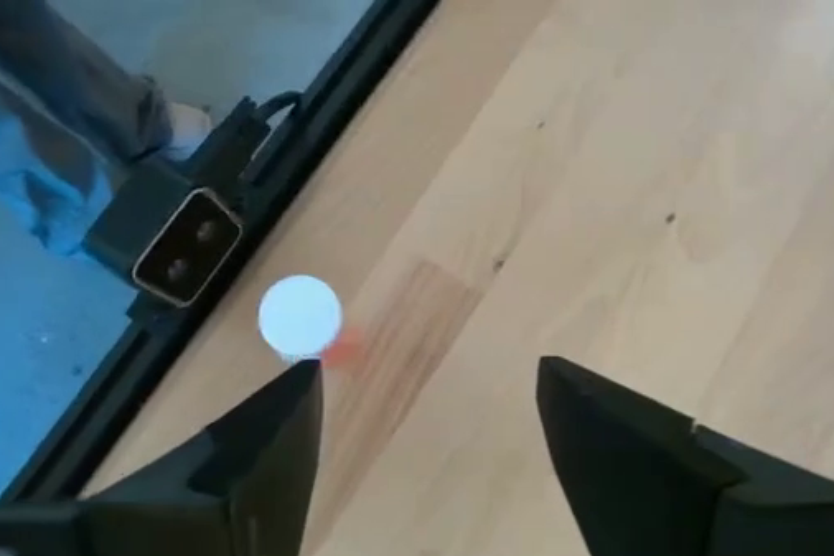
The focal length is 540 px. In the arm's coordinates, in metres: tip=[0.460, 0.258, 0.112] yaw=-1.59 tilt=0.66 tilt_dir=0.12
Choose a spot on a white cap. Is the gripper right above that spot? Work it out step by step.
White cap: pixel (300, 310)
Where the gripper would land: (442, 423)
Gap right in the picture ~ -0.044 m
Gap up in the picture ~ 0.031 m
Picture right, in the arm's axes = (cos(yaw), sin(yaw)) = (cos(-1.59), sin(-1.59)) = (-0.019, -1.000)
Picture up, in the arm's axes = (-sin(yaw), cos(yaw)) = (1.000, -0.019)
Move = gap right * picture right + gap up * picture up = -0.044 * (-0.019, -1.000) + 0.031 * (1.000, -0.019) = (0.032, 0.043) m
Target = tip + move = (0.460, 0.258) + (0.032, 0.043) = (0.492, 0.301) m
Length of the move = sqrt(0.032**2 + 0.043**2) = 0.054 m
Lined up (within 0.02 m)? 0.054 >= 0.02, so no
